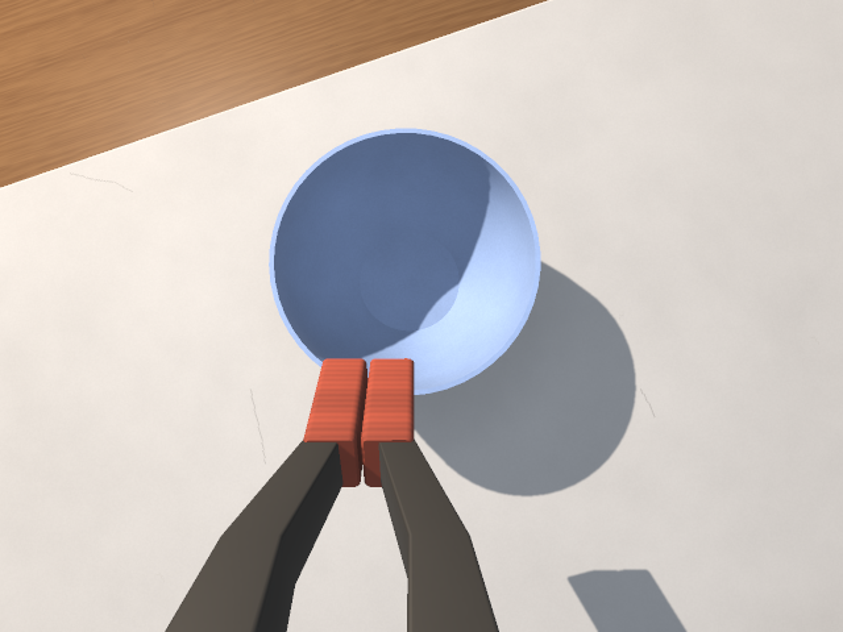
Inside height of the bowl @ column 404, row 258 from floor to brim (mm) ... 41
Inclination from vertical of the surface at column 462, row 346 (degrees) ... 31
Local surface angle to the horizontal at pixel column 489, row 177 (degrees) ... 83
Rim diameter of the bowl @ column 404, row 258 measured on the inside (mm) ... 78
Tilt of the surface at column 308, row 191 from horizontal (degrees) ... 83
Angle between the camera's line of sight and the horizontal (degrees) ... 84
